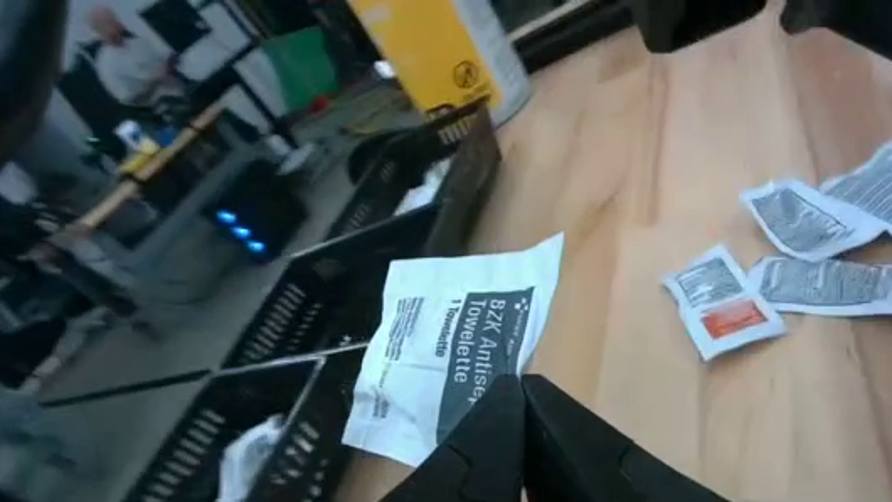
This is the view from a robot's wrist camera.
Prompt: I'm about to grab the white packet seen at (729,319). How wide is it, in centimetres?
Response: about 3.2 centimetres

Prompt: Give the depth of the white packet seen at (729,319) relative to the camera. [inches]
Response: about 8.8 inches

